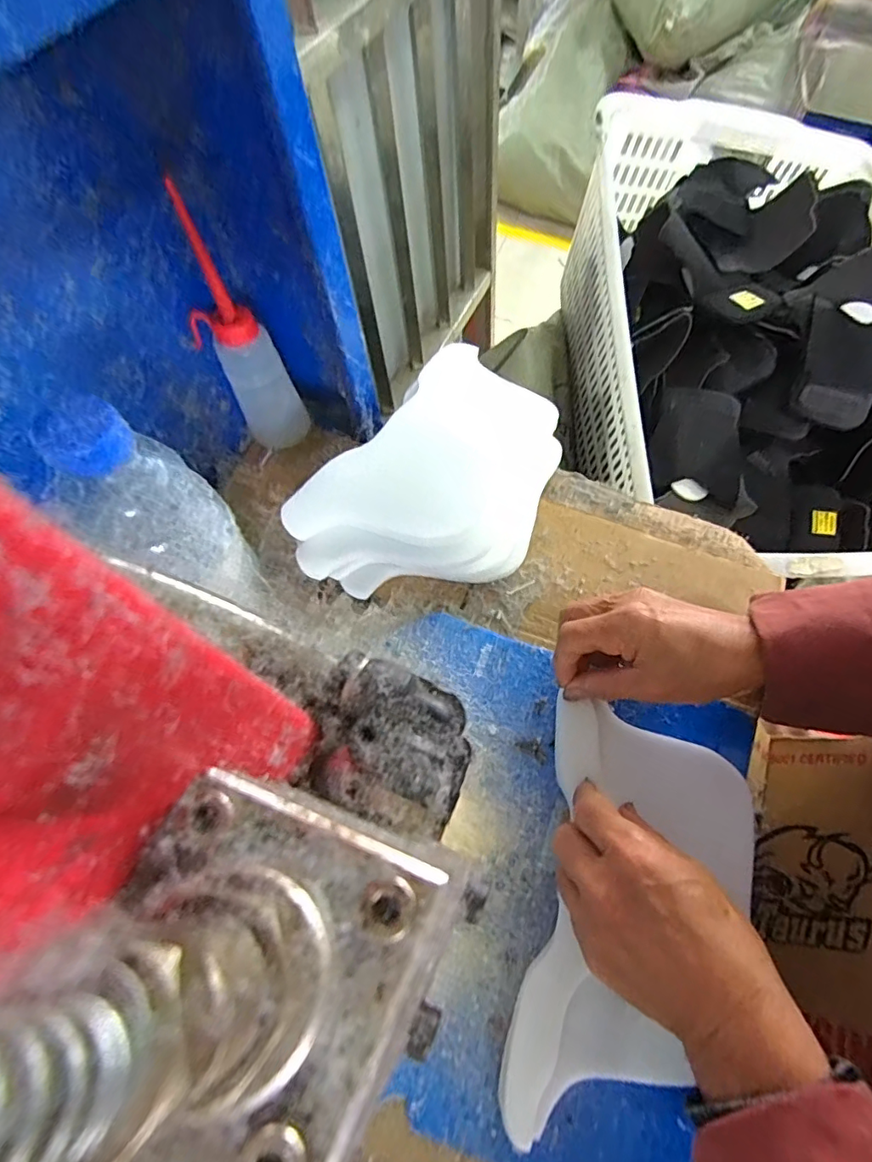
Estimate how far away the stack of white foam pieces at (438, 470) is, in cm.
44.6
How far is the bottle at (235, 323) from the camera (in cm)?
41.7
